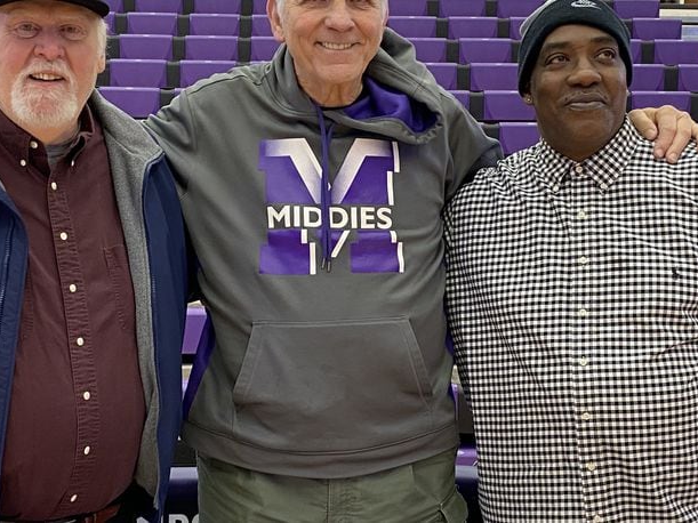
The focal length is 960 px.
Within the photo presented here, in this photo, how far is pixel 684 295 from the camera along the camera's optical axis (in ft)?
4.85

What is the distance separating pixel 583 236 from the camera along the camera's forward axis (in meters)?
1.52

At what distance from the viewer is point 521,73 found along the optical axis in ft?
5.33

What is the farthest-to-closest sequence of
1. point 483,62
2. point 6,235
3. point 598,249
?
point 483,62 > point 598,249 > point 6,235

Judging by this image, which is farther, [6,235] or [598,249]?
[598,249]

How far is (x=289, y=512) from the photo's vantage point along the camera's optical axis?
1.50 meters

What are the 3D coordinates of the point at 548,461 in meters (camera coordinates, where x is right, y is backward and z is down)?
(0.31, -1.50, 0.31)

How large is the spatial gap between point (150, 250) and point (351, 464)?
455 millimetres

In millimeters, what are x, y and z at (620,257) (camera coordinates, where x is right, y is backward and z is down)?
(422, -1502, -6)

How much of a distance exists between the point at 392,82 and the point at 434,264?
0.32 meters

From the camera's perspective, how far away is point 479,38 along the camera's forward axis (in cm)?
663

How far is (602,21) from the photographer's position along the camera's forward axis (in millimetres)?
1533

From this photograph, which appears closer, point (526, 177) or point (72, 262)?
point (72, 262)

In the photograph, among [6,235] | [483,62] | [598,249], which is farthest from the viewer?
[483,62]

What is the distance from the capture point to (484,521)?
5.30ft

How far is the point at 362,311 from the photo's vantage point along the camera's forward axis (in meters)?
1.50

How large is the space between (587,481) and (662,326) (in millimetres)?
263

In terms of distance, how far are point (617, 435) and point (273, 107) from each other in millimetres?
755

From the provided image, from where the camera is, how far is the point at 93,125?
1.46 metres

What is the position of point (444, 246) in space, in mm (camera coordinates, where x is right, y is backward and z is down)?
(167, -1679, -27)

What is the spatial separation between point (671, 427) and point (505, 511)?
0.95 feet

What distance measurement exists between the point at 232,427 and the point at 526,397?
46 centimetres
